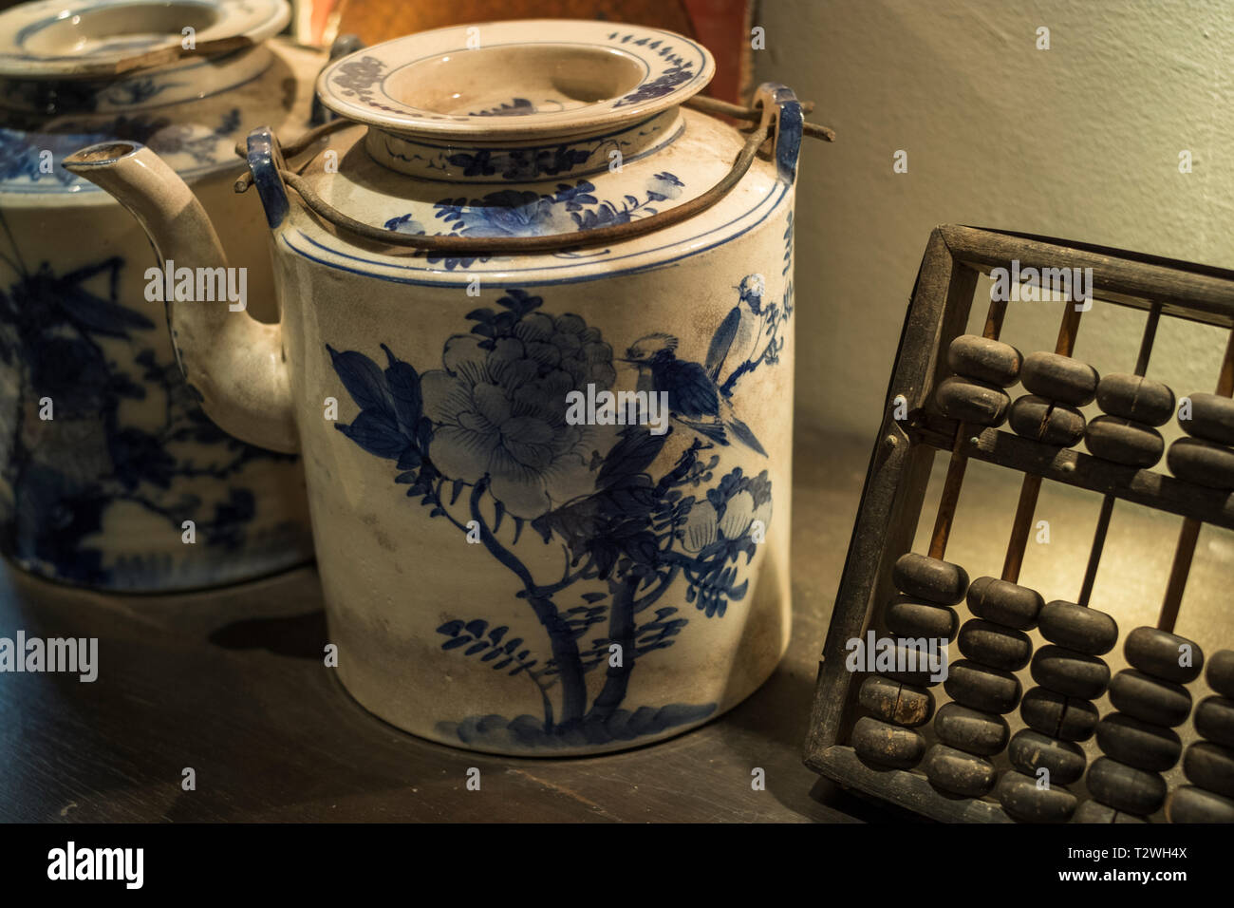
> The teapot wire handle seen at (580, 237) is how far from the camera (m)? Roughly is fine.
0.48
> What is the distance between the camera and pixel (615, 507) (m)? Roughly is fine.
0.50
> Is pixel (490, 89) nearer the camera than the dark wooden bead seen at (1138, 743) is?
no
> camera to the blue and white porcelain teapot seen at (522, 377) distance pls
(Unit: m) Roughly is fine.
0.48
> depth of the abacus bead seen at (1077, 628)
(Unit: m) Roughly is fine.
0.47
